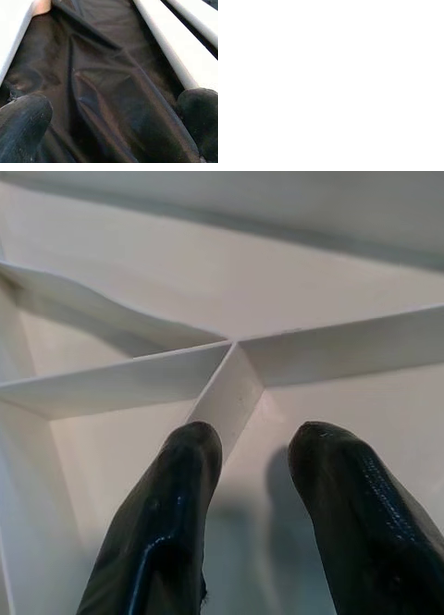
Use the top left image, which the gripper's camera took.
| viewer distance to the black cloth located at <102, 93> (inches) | 6.6 |
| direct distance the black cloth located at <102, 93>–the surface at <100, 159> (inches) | 2.3 |
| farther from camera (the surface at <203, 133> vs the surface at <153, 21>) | surface at <153, 21> |
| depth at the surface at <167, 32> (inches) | 8.0 |
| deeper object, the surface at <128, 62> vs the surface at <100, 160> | surface at <128, 62> |
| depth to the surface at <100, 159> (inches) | 4.7 |
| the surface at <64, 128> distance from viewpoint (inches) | 5.3 |
